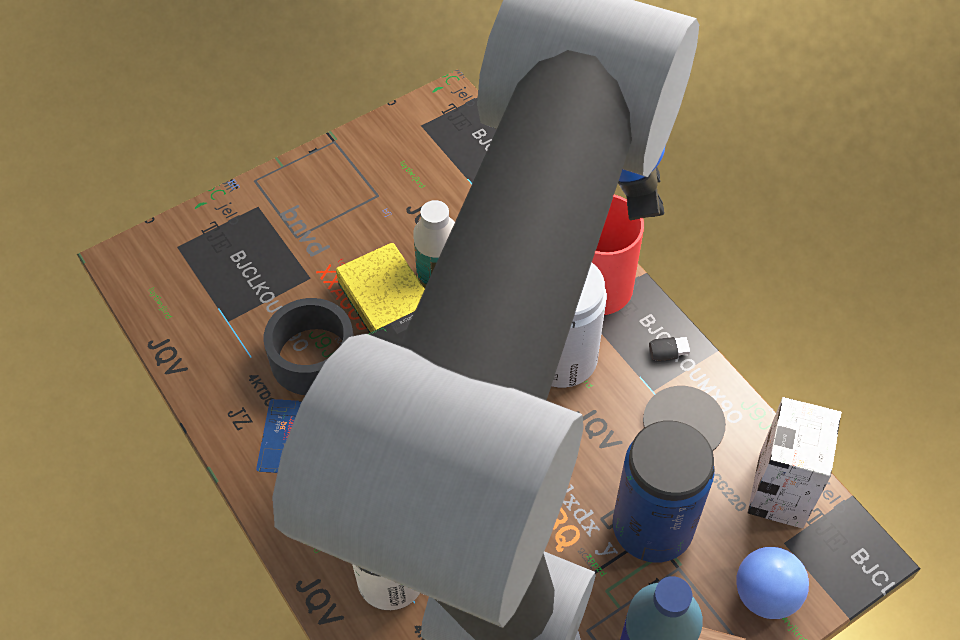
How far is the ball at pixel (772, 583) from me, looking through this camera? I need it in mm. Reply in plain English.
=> The ball at pixel (772, 583) appears at a camera distance of 1102mm.
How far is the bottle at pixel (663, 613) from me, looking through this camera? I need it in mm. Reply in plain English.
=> The bottle at pixel (663, 613) appears at a camera distance of 971mm.
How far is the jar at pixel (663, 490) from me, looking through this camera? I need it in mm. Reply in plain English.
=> The jar at pixel (663, 490) appears at a camera distance of 1055mm.
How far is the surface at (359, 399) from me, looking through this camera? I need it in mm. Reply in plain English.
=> The surface at (359, 399) appears at a camera distance of 536mm.
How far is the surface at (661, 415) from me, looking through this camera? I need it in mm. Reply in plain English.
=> The surface at (661, 415) appears at a camera distance of 1267mm.
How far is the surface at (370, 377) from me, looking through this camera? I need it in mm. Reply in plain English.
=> The surface at (370, 377) appears at a camera distance of 543mm.
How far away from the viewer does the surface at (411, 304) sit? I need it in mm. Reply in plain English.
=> From where the picture was taken, the surface at (411, 304) is about 1316mm away.
